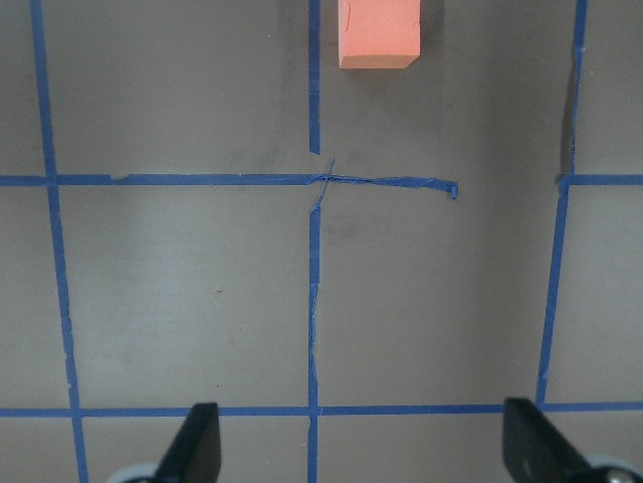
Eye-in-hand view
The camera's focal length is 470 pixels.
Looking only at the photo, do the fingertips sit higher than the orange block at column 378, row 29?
No
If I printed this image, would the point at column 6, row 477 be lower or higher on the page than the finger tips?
Lower
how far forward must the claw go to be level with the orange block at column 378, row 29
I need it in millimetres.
Around 217 mm
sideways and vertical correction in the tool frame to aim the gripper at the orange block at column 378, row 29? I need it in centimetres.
Right 2.8 cm, up 19.9 cm
